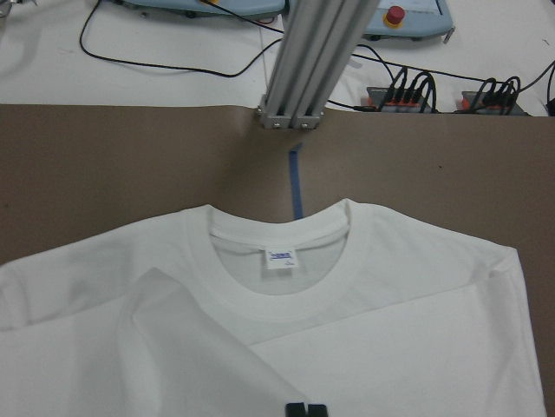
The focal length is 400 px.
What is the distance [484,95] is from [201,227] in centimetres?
53.1

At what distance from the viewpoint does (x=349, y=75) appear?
660 millimetres

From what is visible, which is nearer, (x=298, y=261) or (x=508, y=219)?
(x=298, y=261)

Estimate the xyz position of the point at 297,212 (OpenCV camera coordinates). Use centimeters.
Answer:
(2.1, 0.2, 42.9)

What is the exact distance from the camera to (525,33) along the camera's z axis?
2.613 ft

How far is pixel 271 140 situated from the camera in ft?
1.497

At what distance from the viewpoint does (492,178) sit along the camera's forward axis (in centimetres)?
50.1

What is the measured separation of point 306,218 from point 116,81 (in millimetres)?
352

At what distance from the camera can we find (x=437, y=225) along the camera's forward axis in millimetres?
457

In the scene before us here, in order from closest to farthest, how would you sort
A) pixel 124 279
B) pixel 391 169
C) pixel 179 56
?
1. pixel 124 279
2. pixel 391 169
3. pixel 179 56

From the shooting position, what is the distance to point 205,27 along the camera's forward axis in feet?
2.107

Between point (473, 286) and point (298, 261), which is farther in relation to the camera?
point (473, 286)

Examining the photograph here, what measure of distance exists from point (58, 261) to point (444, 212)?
405 millimetres

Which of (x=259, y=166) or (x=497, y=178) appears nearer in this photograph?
(x=259, y=166)

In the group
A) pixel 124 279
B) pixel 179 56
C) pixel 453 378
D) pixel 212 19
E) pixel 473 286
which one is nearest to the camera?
pixel 124 279

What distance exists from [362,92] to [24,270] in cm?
52.5

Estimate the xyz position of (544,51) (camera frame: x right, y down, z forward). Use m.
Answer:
(0.522, -0.312, 0.785)

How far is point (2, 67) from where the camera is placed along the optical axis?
0.543 m

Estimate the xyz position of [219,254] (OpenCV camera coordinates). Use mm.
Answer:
(-57, 42, 393)

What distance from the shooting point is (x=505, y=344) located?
0.416 metres

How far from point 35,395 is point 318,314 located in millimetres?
247

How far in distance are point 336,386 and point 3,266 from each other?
0.313 metres

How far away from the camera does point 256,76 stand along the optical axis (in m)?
0.625
